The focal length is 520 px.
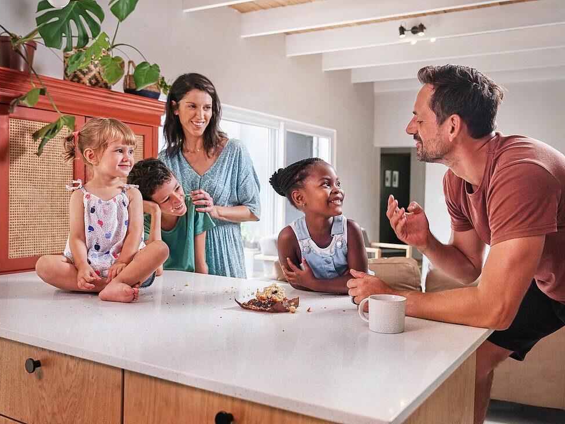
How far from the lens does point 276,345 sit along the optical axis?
42.9 inches

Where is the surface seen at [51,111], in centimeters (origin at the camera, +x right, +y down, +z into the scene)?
(-102, -44, 231)

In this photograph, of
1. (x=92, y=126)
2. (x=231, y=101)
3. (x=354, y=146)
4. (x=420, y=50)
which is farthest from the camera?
(x=354, y=146)

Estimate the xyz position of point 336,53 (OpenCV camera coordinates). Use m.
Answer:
(0.62, -1.81, 5.93)

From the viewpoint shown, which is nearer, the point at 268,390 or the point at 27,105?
the point at 268,390

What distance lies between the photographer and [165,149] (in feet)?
7.54

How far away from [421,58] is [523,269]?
461 cm

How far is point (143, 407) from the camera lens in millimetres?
996

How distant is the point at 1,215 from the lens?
2.13m

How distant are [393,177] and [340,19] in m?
3.82

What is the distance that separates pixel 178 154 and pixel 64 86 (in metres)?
0.60

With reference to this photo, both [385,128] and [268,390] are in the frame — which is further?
[385,128]

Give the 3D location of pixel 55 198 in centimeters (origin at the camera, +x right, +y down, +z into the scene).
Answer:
(-102, -6, 234)

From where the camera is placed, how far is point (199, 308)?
1.42 meters

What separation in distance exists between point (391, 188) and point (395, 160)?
1.39 ft

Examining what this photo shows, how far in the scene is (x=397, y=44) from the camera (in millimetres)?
5480

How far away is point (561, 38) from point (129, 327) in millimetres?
5092

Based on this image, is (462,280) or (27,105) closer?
(462,280)

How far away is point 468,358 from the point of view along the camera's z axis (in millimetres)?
1163

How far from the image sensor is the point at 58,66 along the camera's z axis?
9.83ft

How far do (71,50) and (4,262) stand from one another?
99cm

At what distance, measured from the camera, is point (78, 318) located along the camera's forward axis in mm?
1292

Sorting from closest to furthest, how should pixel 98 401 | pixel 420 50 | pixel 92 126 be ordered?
pixel 98 401 < pixel 92 126 < pixel 420 50
